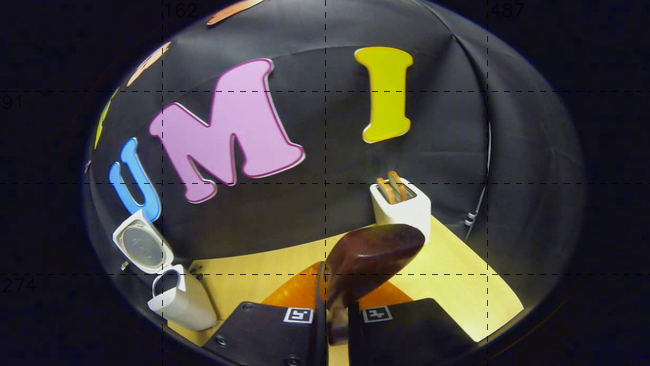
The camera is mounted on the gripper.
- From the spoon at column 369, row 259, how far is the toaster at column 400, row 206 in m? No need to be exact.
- 0.38 metres
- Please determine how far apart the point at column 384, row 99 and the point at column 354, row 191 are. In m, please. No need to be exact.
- 0.32 metres
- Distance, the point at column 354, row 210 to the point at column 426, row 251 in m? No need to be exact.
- 0.28 metres
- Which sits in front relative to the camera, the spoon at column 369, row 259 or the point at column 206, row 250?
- the spoon at column 369, row 259
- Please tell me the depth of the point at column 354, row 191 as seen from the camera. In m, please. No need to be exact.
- 0.52 metres
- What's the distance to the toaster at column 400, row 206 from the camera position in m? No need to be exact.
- 0.38 metres
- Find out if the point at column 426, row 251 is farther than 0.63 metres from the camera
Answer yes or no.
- no
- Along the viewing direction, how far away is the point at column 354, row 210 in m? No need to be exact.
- 0.55 metres
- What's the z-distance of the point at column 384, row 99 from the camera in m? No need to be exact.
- 0.38 metres
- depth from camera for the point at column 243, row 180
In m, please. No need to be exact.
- 0.41 metres
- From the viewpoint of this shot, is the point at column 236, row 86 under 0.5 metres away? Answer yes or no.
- yes
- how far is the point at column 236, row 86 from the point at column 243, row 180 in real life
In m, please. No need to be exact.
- 0.27 metres
